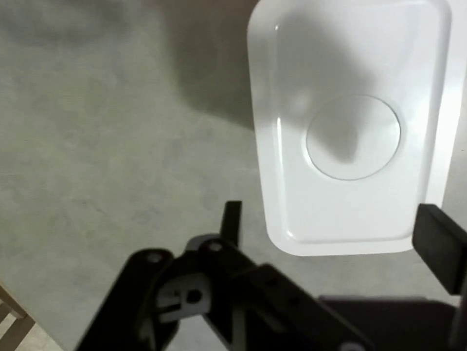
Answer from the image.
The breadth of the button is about 5.1 centimeters.
